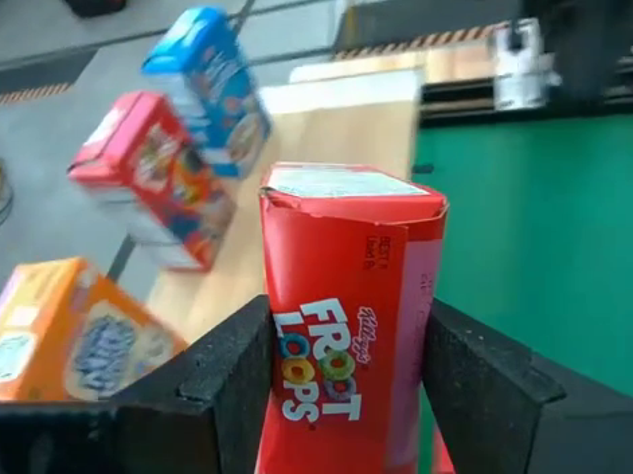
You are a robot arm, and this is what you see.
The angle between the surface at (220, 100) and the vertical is 2 deg.
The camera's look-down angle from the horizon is 52 deg.
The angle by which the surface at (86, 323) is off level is 89 deg.
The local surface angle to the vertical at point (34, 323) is 80 deg.
